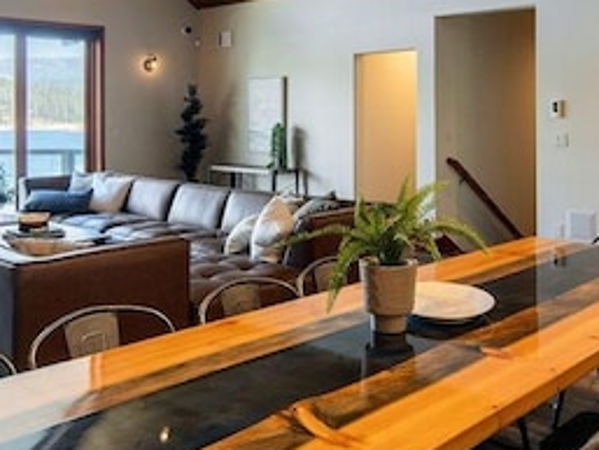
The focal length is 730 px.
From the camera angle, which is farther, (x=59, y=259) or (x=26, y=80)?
(x=26, y=80)

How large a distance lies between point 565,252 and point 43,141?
6.91m

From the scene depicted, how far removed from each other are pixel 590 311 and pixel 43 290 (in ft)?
7.63

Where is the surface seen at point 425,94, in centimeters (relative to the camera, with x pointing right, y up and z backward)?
(123, 127, -688)

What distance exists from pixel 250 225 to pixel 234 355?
3.17 m

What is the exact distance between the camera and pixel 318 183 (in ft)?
26.7

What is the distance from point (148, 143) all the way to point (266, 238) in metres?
5.04

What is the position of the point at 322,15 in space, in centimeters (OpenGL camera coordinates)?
(26, 231, -777)

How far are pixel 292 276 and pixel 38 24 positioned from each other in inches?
214

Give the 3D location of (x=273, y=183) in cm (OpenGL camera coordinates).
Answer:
(-28, 52, -864)

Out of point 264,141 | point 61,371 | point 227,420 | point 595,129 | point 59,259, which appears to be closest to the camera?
point 227,420

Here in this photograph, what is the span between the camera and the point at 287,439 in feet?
4.42

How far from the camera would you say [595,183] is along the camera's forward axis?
18.8 ft

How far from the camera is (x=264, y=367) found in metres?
1.72

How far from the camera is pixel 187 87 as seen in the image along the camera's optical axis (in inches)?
372

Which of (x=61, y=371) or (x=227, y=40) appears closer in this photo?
(x=61, y=371)

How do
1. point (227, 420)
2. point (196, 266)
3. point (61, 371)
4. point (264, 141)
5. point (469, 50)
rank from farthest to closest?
point (264, 141), point (469, 50), point (196, 266), point (61, 371), point (227, 420)

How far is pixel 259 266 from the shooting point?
4.46 m

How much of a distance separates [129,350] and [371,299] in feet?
2.01

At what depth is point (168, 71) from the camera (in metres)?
9.27

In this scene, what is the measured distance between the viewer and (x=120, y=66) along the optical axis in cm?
880

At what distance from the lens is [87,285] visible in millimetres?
3485

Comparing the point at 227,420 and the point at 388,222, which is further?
the point at 388,222
